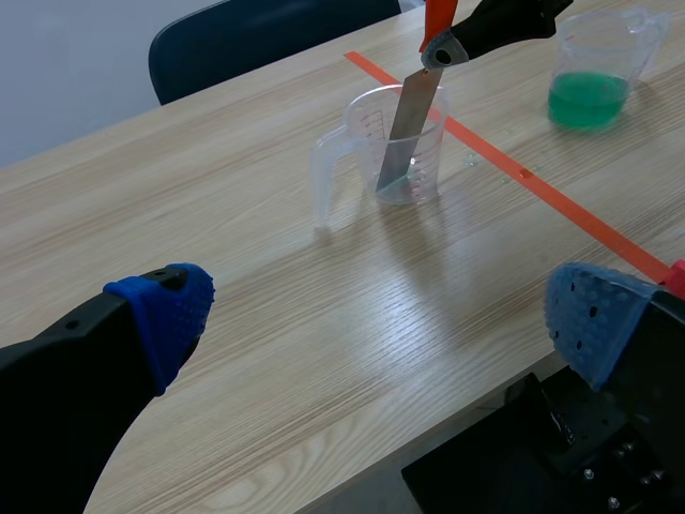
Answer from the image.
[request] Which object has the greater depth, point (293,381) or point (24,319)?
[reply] point (24,319)
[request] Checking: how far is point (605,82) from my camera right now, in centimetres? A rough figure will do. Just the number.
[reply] 41
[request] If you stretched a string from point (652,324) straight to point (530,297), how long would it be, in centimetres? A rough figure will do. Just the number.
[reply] 27
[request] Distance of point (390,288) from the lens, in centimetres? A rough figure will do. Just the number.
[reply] 36
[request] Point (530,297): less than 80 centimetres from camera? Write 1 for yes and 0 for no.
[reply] 1
